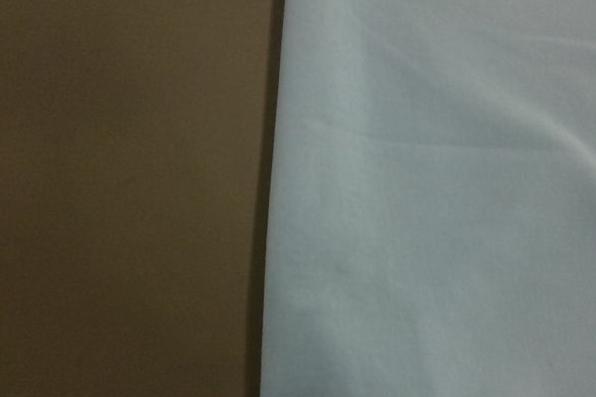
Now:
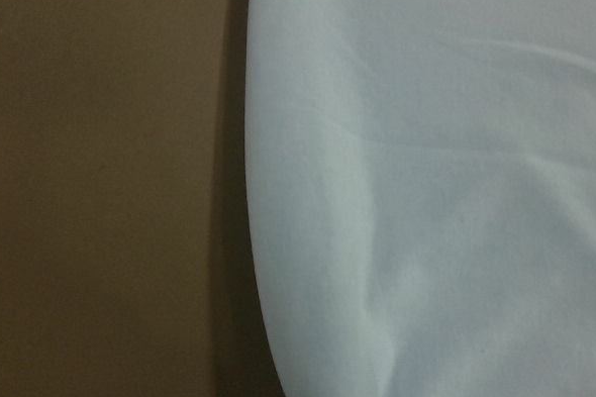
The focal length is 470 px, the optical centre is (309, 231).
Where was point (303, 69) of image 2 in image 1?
[349, 70]
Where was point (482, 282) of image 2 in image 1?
[545, 292]
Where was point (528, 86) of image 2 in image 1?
[585, 83]
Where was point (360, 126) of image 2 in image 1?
[410, 128]
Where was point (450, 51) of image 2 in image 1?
[501, 48]
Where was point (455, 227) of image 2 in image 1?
[514, 234]
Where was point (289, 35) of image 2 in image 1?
[334, 36]
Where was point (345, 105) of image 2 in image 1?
[394, 107]
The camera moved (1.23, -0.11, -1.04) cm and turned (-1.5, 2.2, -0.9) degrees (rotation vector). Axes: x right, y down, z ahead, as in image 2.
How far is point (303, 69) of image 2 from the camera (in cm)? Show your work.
Same point in image 1: (349, 70)
Lens distortion: small
With the camera's turn undone = (349, 70) rotated by (1.5, -2.2, 0.9) degrees = (334, 57)
Shift in x = 334 - 303 = 31 px
Pixels from centre = 334 - 309 = 25 px
Depth = (focal length · move right - pixels from centre · move ahead) / shift = (470 · 1.23 - 25 · (-1.04)) / 31 = (578.1 - (-26)) / 31 = 604.1 / 31 = 19.5 cm
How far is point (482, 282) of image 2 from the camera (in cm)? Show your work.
Same point in image 1: (545, 292)
Lens distortion: small
With the camera's turn undone = (545, 292) rotated by (1.5, -2.2, 0.9) degrees = (521, 282)
Shift in x = 521 - 482 = 39 px
Pixels from centre = 521 - 309 = 212 px
Depth = (focal length · move right - pixels from centre · move ahead) / shift = (470 · 1.23 - 212 · (-1.04)) / 39 = (578.1 - (-220.48)) / 39 = 798.58 / 39 = 20.5 cm
